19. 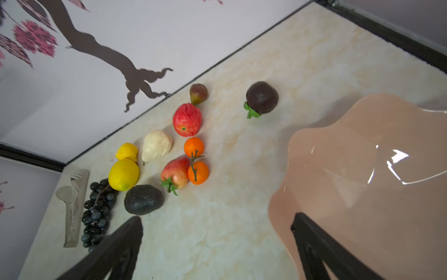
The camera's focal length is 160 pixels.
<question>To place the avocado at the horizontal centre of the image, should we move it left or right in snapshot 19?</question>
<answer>right</answer>
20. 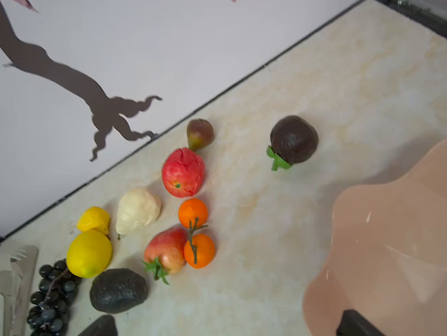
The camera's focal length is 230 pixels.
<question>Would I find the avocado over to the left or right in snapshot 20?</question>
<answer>left</answer>
